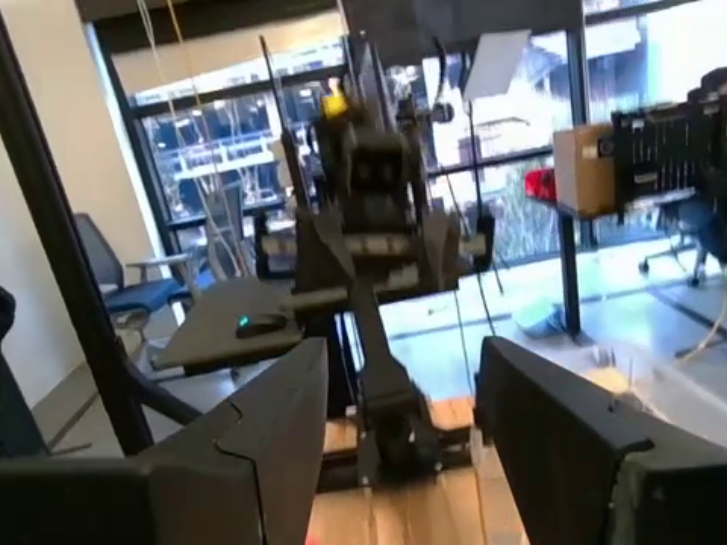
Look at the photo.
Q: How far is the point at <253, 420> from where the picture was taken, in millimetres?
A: 67 millimetres.
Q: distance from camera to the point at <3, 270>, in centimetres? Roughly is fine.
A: 290 centimetres.
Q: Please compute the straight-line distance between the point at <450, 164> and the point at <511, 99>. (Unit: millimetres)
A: 602 millimetres.
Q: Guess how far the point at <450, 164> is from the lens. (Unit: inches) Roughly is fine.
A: 140 inches.
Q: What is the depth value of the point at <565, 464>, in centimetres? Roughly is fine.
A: 7 centimetres.
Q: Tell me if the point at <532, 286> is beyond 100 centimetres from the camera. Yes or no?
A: Yes.
